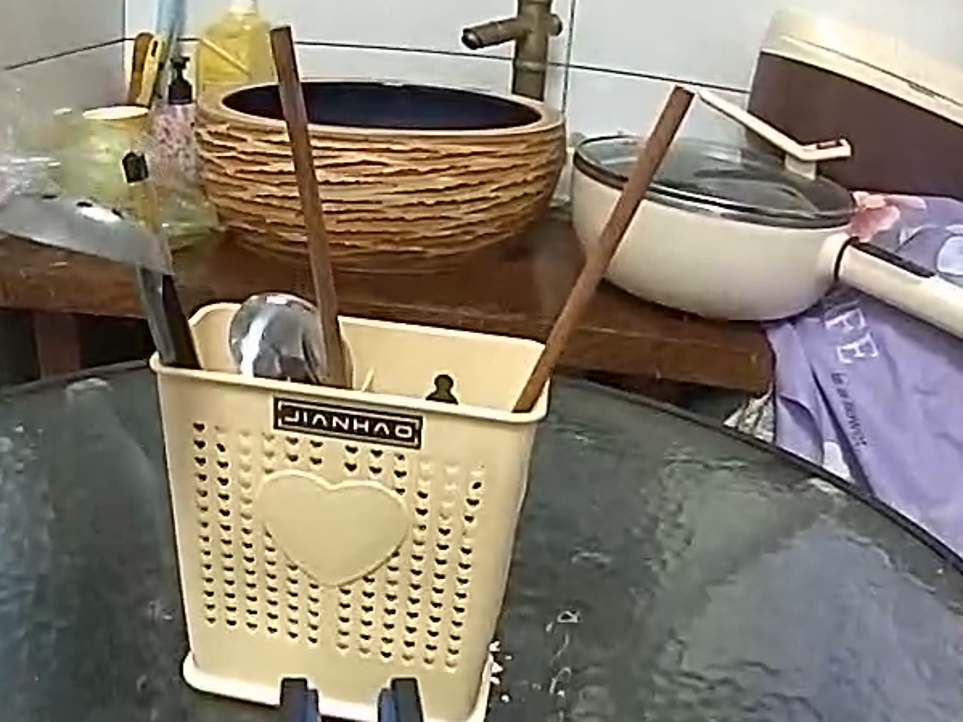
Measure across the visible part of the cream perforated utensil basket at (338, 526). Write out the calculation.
Physical size ≈ 13.3 cm
Opposite edges: (172, 498), (511, 542)
Size in the image = √((511 - 172)² + (542 - 498)²) = 342 px
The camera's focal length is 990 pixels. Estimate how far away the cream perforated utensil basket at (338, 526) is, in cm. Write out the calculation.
Distance = focal length · physical size / size in the image = 990 · 13.3 / 342 = 38.5 cm
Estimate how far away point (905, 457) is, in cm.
75.6
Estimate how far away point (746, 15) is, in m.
1.10
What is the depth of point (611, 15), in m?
1.14
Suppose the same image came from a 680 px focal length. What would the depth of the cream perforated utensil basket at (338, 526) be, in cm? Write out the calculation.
Distance = focal length · physical size / size in the image = 680 · 13.3 / 342 = 26.4 cm
